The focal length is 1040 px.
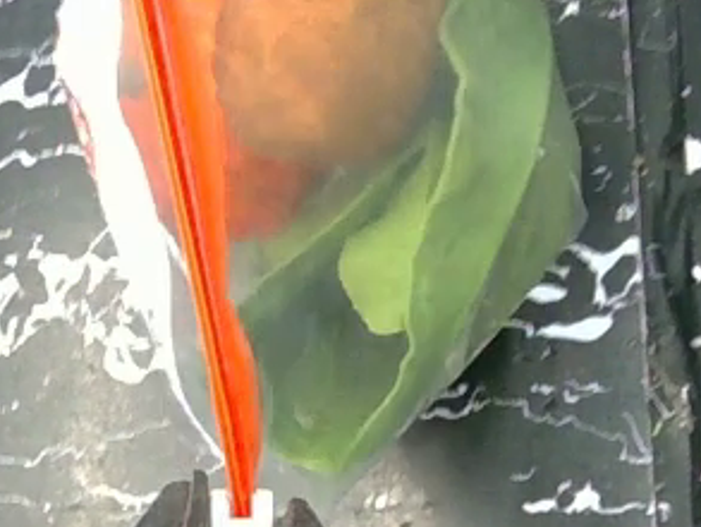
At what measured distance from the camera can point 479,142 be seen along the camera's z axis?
0.234 m

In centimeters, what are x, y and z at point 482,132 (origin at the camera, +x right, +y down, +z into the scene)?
(2.8, -2.8, 23.4)

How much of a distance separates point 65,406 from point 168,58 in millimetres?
303

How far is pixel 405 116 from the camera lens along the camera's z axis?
22.5 cm

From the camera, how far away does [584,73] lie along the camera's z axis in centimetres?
42.6

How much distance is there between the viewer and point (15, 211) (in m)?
0.462

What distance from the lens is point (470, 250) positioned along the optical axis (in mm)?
229

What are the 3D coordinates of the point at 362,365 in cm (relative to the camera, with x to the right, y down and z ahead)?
(0.2, 1.9, 19.7)

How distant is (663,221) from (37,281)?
25.9 centimetres

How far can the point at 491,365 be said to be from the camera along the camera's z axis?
1.291 feet

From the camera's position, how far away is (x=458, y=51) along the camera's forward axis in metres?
0.235

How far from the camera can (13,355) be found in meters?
0.439

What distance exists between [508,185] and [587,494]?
17.5 centimetres

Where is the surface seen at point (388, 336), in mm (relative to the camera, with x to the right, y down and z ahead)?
(7, 15, 204)

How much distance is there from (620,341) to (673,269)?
3.5 cm

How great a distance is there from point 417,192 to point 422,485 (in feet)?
0.621

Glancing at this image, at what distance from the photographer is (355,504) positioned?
1.266ft
